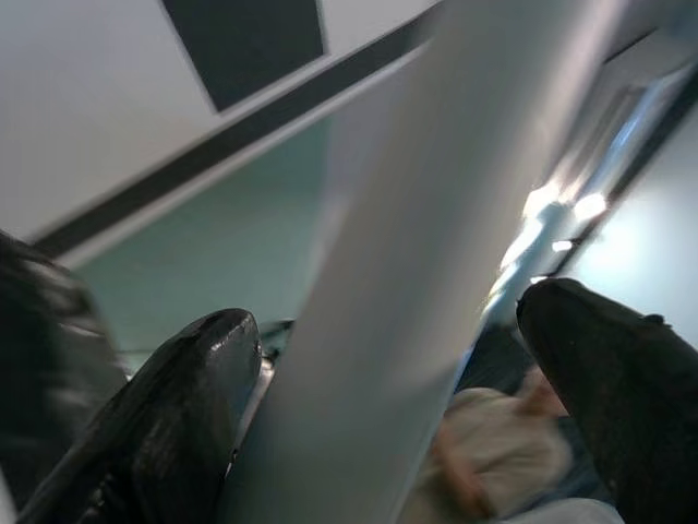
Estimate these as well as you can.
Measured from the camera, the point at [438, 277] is 0.088 metres away.
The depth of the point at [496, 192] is 0.094 metres.
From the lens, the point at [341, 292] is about 0.091 metres away.
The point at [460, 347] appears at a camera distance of 0.092 metres.
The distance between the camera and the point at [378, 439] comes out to 0.082 metres.
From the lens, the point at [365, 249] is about 0.092 metres away.
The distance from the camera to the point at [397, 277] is 0.088 metres.
